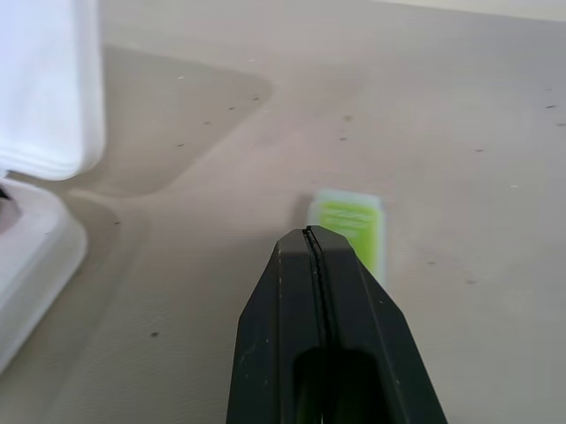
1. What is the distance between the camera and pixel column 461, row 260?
119 millimetres.
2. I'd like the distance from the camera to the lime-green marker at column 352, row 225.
123 millimetres.
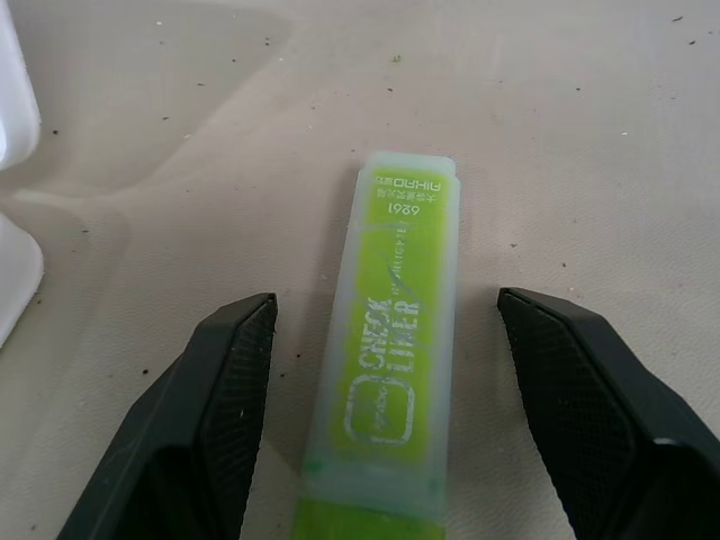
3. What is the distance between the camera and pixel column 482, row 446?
87 millimetres.
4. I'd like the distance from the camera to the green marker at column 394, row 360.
83 millimetres.
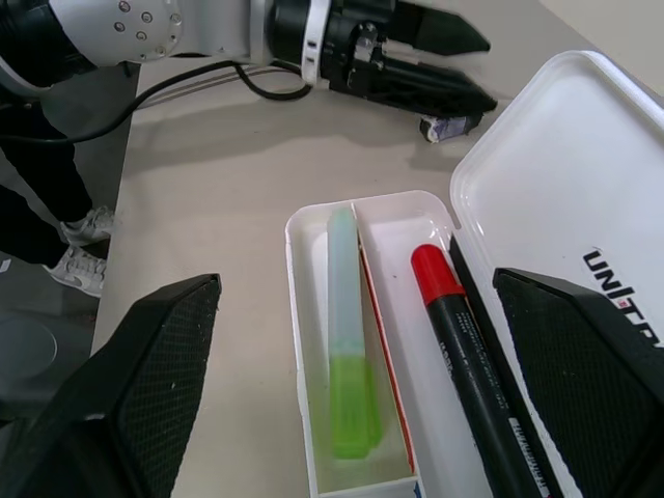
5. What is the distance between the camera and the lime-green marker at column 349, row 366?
165 millimetres.
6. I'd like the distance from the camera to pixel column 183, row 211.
251 millimetres.
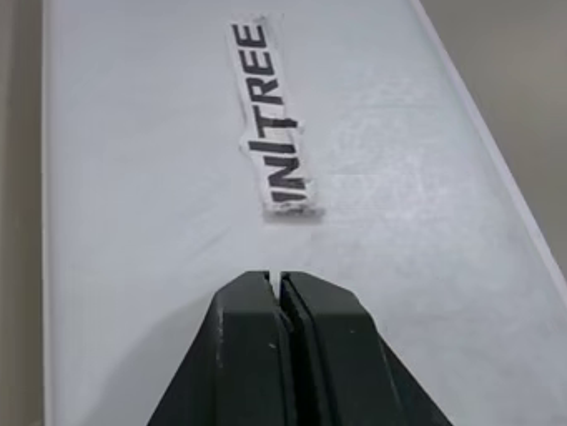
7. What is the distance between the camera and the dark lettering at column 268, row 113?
121 millimetres.
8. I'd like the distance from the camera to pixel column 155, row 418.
68 millimetres.
